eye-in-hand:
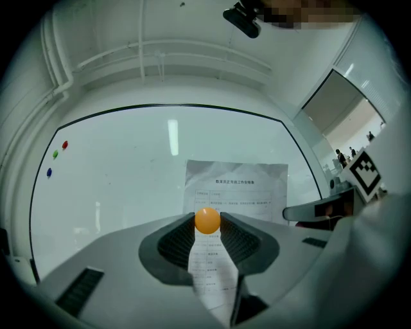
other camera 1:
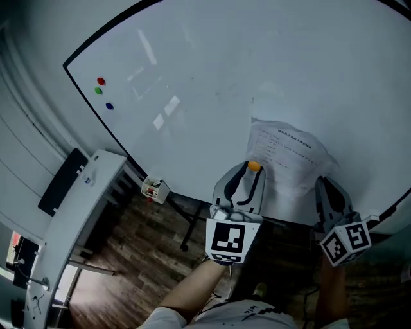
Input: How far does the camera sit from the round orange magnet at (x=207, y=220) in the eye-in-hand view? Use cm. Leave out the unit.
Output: 10.0
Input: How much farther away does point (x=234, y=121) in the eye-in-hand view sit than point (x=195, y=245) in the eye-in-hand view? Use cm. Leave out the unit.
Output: 18.2
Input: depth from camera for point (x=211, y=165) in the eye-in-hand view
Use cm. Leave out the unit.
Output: 21.5
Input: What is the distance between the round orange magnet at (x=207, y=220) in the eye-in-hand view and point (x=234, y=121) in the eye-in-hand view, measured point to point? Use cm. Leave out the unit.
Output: 32.4
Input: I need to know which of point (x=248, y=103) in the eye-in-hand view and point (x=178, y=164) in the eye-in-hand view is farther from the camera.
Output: point (x=248, y=103) in the eye-in-hand view
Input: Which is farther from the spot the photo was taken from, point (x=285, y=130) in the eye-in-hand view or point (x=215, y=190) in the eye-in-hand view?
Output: point (x=285, y=130) in the eye-in-hand view
